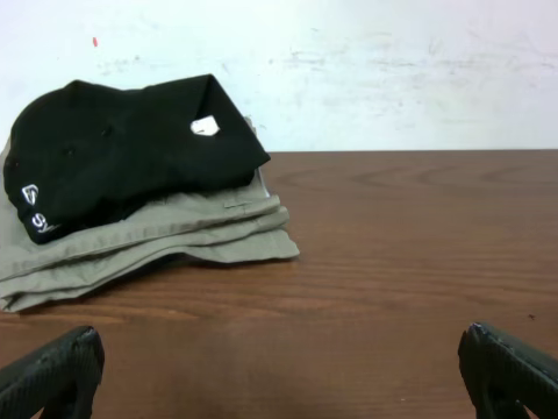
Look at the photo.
Q: distance from camera to the khaki garment near (219,227)?
A) 36 centimeters
B) 54 centimeters
A: A
Q: So how long's the black garment near (108,151)?
A) 23 centimeters
B) 11 centimeters
A: A
